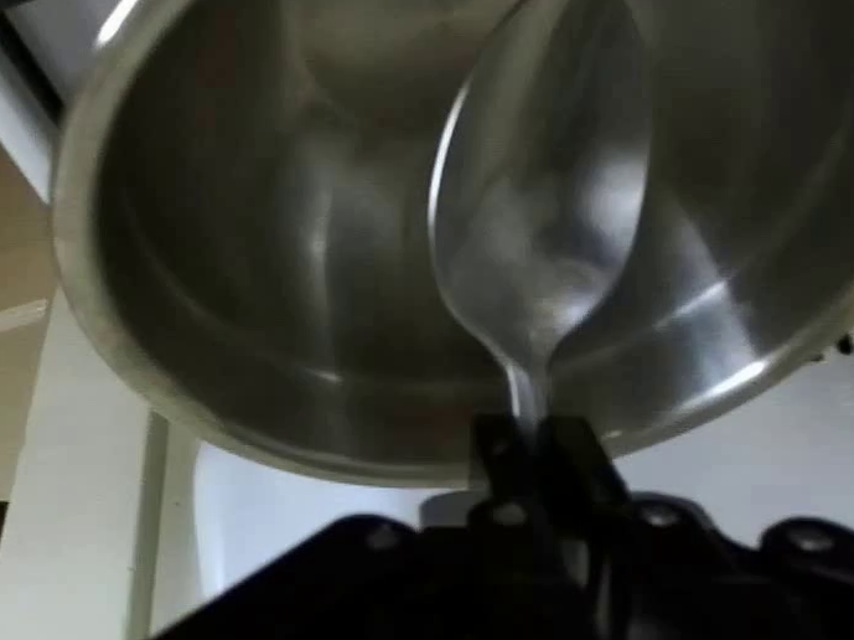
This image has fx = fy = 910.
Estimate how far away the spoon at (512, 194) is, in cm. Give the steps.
Actual size ~ 4.0 cm
Edge pixels: (431, 174), (636, 225)
Apparent size = sqrt((636 - 431)**2 + (225 - 174)**2) = 211 px
Depth = focal length * actual size / apparent size = 910 * 4.0 / 211 = 17.3 cm
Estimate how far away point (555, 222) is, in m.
0.177
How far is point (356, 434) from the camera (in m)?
0.220
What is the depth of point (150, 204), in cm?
18.6
